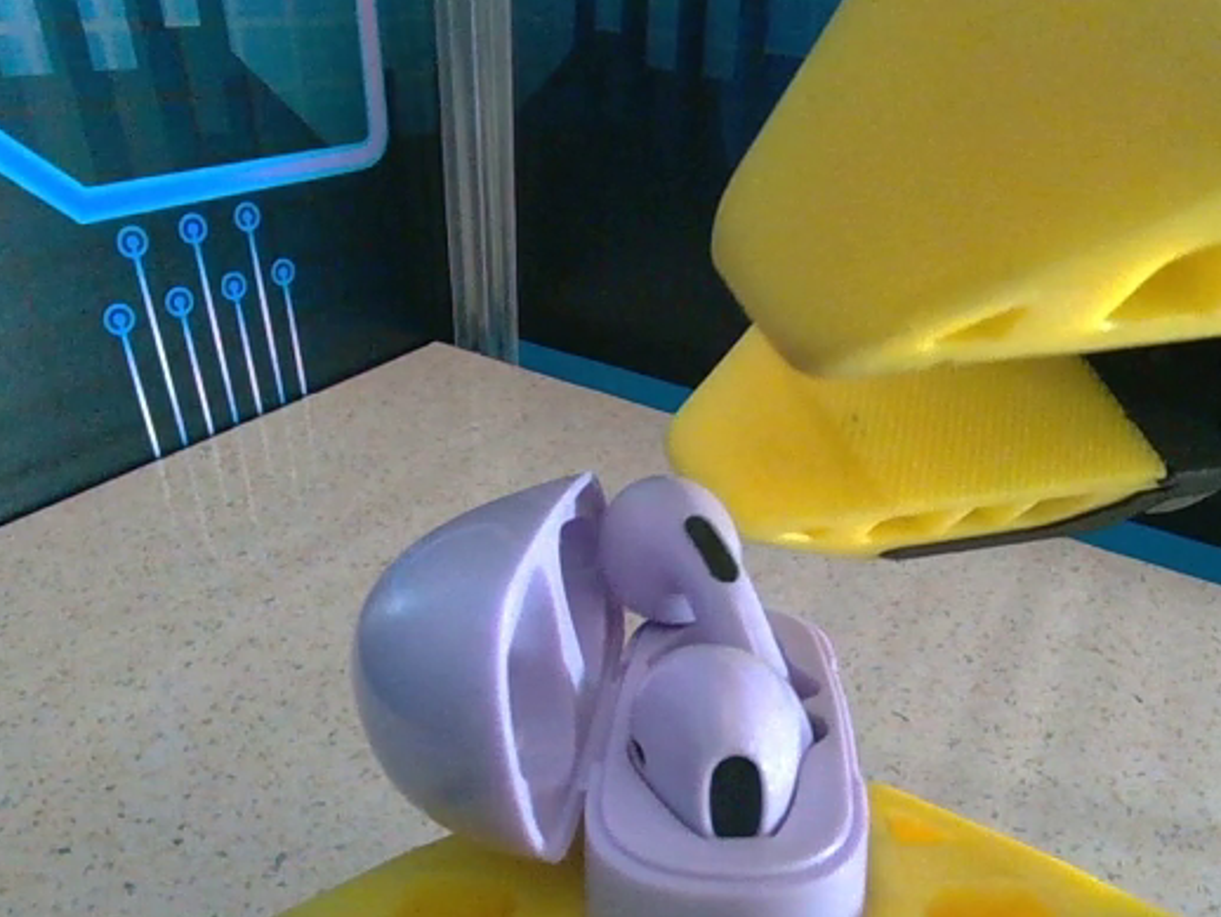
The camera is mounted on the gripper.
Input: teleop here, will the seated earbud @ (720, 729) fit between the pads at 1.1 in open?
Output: yes
